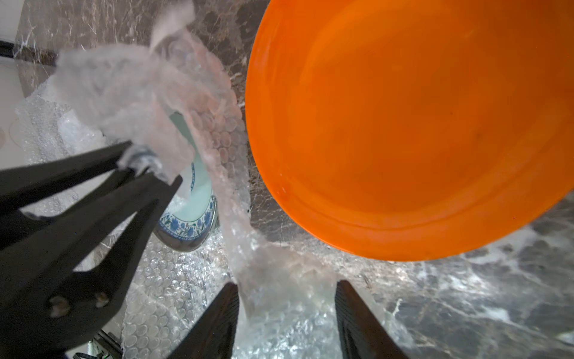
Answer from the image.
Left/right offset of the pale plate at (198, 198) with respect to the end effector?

3.4 in left.

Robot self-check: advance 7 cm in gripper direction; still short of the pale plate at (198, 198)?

Yes.

